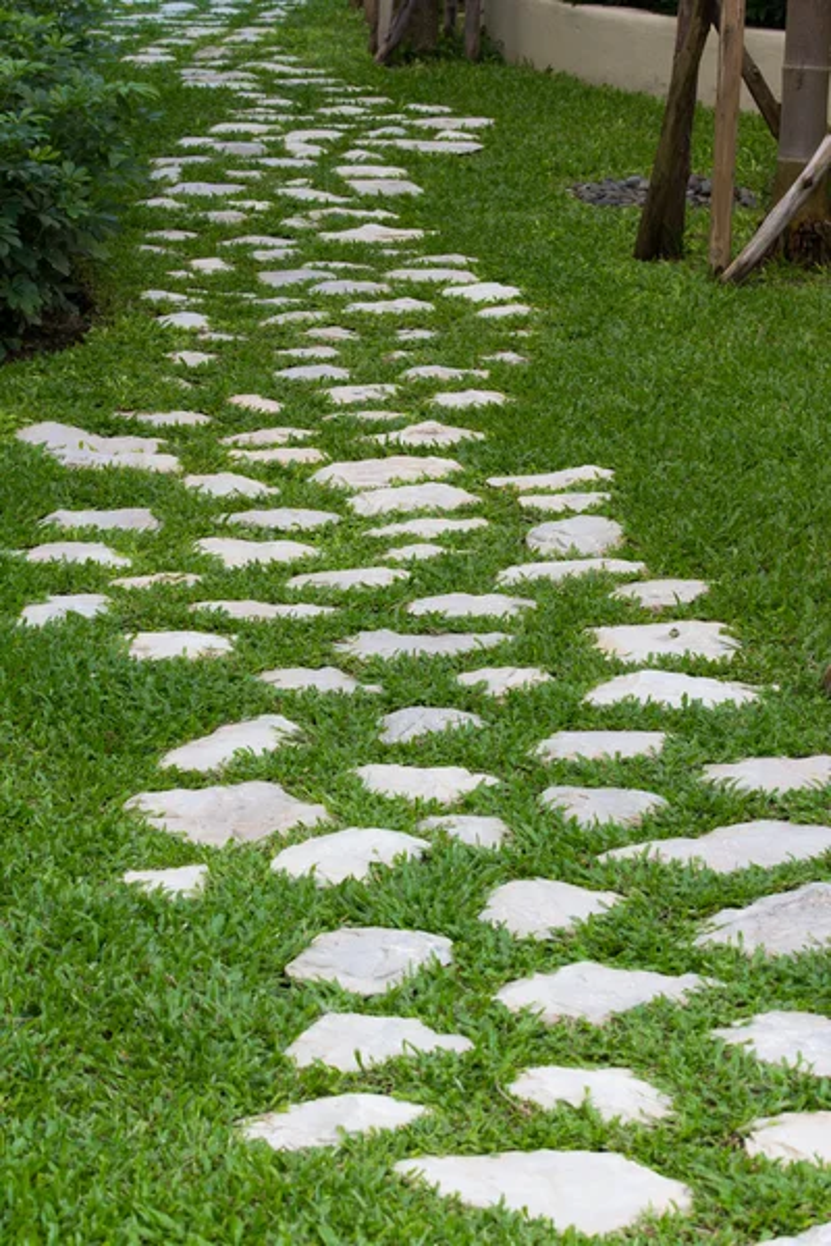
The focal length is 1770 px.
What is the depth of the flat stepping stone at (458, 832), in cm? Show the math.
Endpoints: (419, 826), (508, 835)
Real size ≈ 16.6 cm
Size in pixels = √((508 - 419)² + (835 - 826)²) = 89 px
Distance = focal length · real size / size in pixels = 1770 · 16.6 / 89 = 330.1 cm
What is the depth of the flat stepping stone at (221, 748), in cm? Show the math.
Endpoints: (163, 768), (294, 723)
Real size ≈ 28.6 cm
Size in pixels = √((294 - 163)² + (768 - 723)²) = 139 px
Distance = focal length · real size / size in pixels = 1770 · 28.6 / 139 = 364.2 cm
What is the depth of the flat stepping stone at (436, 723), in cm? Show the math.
Endpoints: (380, 740), (478, 717)
Real size ≈ 21.2 cm
Size in pixels = √((478 - 380)² + (740 - 717)²) = 101 px
Distance = focal length · real size / size in pixels = 1770 · 21.2 / 101 = 371.5 cm
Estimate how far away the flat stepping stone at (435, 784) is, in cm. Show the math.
Endpoints: (358, 776), (497, 781)
Real size ≈ 27.2 cm
Size in pixels = √((497 - 358)² + (781 - 776)²) = 139 px
Distance = focal length · real size / size in pixels = 1770 · 27.2 / 139 = 346.4 cm
